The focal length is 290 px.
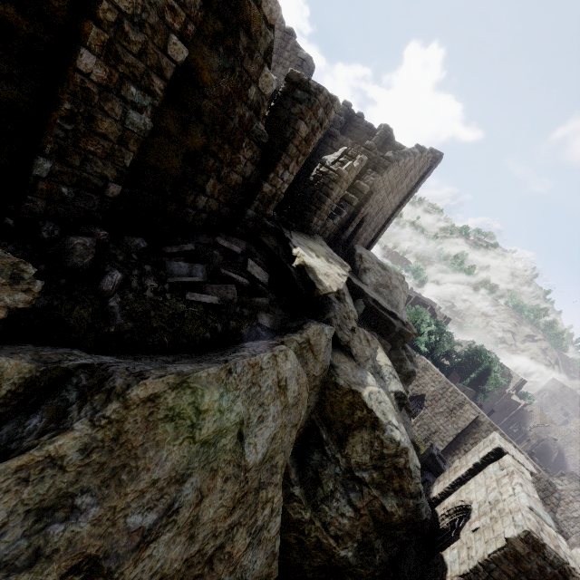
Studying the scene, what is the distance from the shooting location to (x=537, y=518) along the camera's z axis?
25.7 ft

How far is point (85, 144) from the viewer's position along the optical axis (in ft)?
15.4

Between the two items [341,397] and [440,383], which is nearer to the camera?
[341,397]

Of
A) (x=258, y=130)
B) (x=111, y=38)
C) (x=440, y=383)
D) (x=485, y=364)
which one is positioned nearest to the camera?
(x=111, y=38)

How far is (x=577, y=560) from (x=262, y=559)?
7862mm

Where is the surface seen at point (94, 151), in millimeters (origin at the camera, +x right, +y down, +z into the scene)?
(-3275, -2318, 4863)

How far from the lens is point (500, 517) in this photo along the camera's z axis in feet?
26.6

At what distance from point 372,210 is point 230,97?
16.3 meters

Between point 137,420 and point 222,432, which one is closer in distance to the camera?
point 137,420

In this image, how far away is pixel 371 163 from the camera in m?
17.6

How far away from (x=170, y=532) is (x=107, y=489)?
4.26 ft

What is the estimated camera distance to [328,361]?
29.6ft

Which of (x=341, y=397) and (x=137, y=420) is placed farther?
(x=341, y=397)

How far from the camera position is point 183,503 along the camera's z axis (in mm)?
4176

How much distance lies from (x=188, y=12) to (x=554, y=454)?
84.5 meters

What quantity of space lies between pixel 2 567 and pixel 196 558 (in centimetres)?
286

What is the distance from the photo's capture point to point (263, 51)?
637 centimetres

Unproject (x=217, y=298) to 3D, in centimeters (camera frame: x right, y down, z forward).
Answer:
(-172, 20, 684)

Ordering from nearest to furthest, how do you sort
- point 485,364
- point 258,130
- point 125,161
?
point 125,161 → point 258,130 → point 485,364

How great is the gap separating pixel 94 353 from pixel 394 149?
2833cm

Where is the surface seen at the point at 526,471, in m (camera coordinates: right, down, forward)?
(8.41, 6.47, 10.33)

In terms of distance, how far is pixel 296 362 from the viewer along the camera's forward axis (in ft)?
20.5

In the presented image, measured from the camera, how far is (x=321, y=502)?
25.5ft
